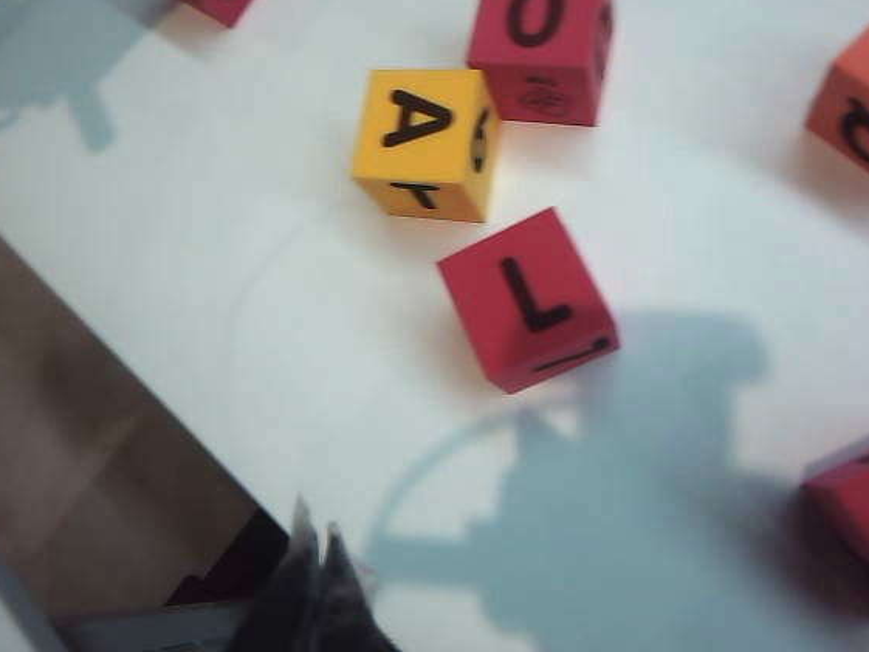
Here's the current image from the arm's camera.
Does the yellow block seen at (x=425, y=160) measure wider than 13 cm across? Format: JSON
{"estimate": false}
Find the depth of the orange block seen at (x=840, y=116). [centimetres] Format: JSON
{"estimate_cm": 26.6}
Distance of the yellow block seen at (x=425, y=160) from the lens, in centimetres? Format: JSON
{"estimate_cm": 28.8}
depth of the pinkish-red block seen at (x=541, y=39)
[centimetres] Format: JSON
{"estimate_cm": 28.4}
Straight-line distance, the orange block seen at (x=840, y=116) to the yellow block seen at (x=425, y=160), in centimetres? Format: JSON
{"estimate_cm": 15.7}
